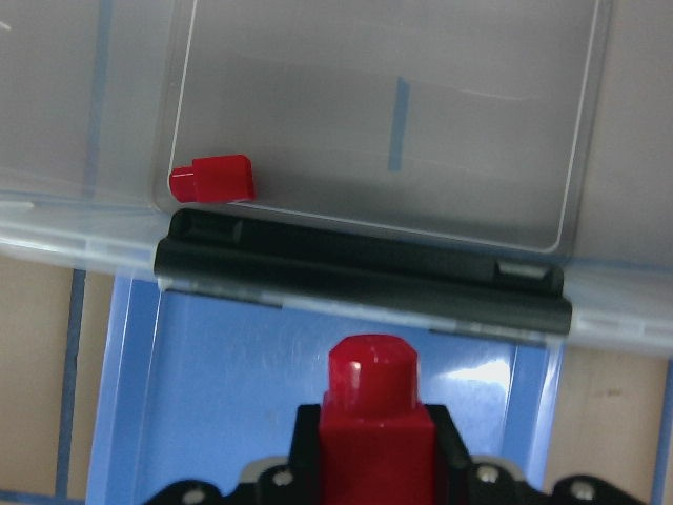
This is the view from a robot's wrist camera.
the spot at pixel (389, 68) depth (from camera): 37.7 cm
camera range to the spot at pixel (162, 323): 38.2 cm
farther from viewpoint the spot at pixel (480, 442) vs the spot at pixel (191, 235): The spot at pixel (480, 442)
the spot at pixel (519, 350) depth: 38.2 cm
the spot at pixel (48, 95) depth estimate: 37.7 cm
